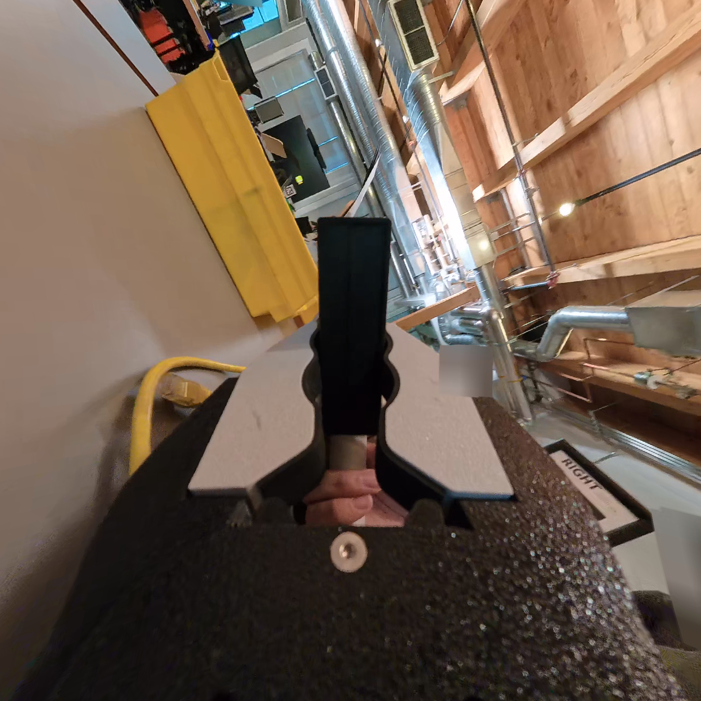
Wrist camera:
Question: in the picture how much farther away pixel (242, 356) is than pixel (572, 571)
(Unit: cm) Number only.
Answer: 24.1

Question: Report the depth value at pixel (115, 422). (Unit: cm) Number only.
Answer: 12.5

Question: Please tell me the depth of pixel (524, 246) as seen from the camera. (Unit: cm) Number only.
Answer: 389.1

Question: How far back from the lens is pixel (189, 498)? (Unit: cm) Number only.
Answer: 6.1

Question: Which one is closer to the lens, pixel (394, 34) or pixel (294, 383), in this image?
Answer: pixel (294, 383)

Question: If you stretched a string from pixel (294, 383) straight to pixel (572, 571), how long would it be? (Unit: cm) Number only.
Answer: 7.4

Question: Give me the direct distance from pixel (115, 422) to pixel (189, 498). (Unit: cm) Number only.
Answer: 9.2

